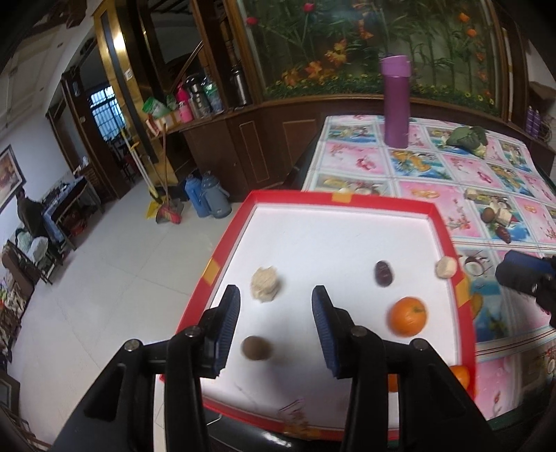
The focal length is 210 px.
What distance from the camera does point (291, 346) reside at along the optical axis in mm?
167

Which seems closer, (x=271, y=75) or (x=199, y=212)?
(x=271, y=75)

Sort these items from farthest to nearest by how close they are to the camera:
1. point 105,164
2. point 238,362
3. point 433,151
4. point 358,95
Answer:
1. point 105,164
2. point 358,95
3. point 433,151
4. point 238,362

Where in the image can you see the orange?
[407, 315]

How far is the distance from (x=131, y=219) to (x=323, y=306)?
2661 mm

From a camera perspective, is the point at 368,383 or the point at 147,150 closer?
the point at 368,383

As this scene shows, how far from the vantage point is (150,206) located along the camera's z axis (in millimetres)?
2069

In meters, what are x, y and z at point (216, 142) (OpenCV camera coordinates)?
(-0.425, -0.667, 1.396)

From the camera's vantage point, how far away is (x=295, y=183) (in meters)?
0.367

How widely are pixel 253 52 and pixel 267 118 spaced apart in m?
0.506

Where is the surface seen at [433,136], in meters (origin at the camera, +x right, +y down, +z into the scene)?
(0.439, -0.275, 0.427)

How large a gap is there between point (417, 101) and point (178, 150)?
201.0 centimetres

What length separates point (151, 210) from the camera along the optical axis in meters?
2.033

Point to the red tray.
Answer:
[462, 296]

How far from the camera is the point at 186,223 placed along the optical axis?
5.766 ft

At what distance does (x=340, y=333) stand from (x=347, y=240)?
17.8cm

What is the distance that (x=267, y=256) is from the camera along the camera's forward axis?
0.806 feet

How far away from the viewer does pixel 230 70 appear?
3.989 ft

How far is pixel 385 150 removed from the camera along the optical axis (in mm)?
414
